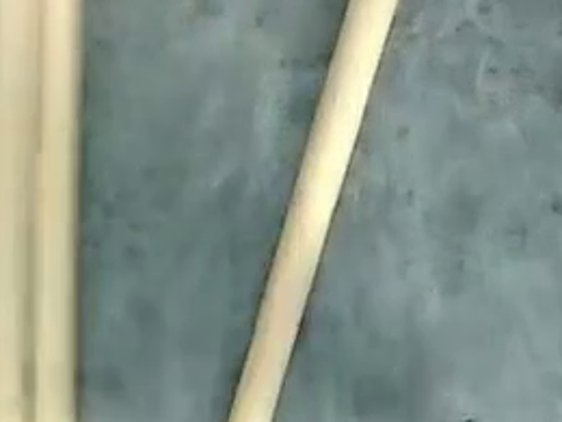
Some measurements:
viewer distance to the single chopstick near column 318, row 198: 123 millimeters.
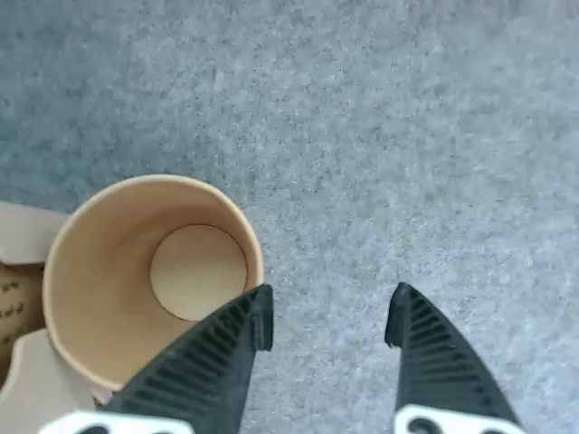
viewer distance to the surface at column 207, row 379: 89 millimeters.
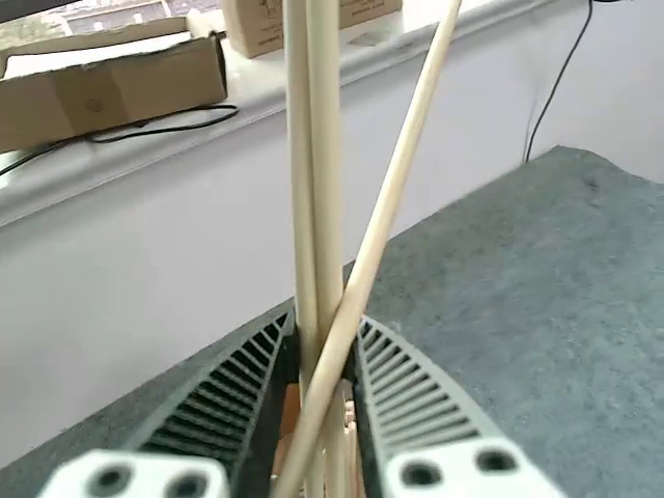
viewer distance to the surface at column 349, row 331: 119 millimeters.
